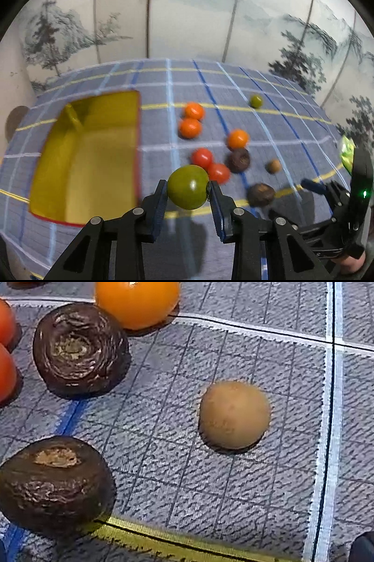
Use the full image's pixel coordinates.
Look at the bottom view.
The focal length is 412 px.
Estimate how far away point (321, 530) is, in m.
0.13
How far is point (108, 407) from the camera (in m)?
0.17
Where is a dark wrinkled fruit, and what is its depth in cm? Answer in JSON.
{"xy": [54, 487], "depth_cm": 12.0}
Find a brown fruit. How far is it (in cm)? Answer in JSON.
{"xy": [235, 415], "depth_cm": 14.0}
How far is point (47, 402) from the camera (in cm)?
17.4
